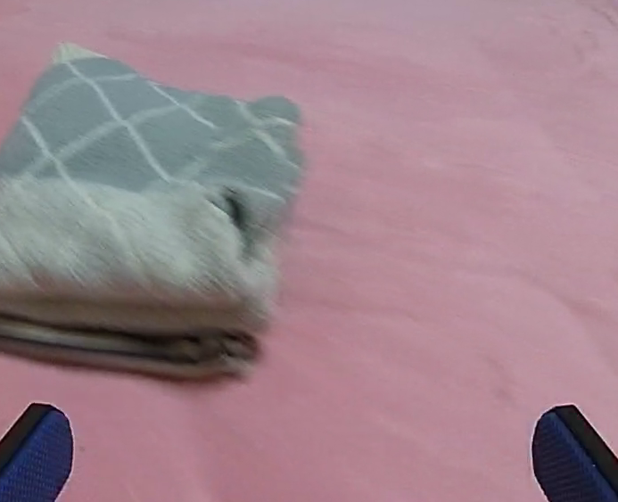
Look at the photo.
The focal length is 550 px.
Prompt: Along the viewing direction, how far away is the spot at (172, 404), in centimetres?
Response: 36.3cm

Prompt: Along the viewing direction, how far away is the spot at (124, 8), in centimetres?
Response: 80.6cm

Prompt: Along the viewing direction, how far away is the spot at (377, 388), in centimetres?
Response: 39.2cm

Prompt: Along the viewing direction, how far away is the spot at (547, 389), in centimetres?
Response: 40.5cm

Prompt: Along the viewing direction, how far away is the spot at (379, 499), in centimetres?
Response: 33.3cm

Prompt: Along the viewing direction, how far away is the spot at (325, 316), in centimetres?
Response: 43.2cm

